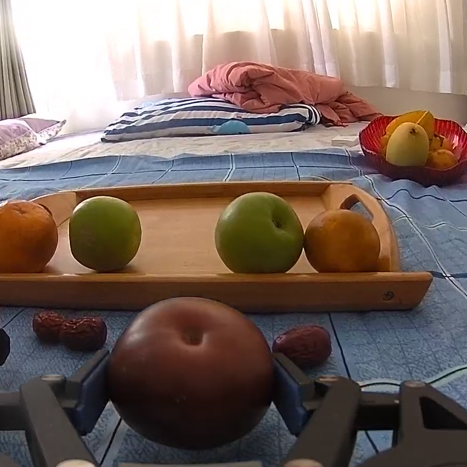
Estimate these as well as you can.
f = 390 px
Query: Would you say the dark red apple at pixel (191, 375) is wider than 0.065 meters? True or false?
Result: false
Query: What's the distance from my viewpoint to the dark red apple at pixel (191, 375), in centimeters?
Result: The camera is 10.7 centimeters from the dark red apple at pixel (191, 375).
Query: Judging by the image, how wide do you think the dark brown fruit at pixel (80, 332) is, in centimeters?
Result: Somewhere near 1.9 centimeters.
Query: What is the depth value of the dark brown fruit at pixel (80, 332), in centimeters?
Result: It's 21.5 centimeters away.
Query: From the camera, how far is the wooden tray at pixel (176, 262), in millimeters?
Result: About 313 millimeters from the camera.
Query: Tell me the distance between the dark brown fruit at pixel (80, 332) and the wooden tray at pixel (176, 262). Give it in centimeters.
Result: 11.8 centimeters
